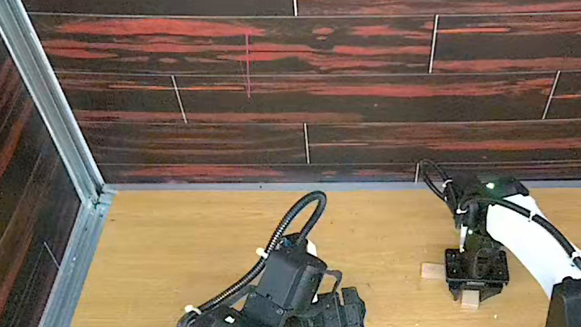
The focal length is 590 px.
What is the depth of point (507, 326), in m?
1.002
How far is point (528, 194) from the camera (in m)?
0.814
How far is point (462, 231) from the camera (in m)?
0.868
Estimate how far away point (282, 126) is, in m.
1.125
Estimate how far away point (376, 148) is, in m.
1.167
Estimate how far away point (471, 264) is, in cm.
92.8
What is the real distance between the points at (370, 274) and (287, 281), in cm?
46.2
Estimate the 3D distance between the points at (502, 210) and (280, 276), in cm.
32.8
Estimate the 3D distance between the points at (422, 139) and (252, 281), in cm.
59.6
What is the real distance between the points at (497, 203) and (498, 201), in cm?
0.2
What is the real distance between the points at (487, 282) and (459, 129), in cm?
34.7
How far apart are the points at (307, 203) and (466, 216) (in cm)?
27.8
